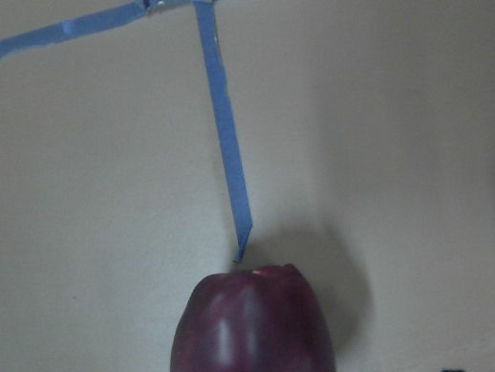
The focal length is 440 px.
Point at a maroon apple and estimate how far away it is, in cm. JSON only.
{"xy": [253, 362], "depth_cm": 19.2}
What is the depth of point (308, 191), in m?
0.229
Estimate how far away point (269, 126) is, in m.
0.226
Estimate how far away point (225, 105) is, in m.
0.228
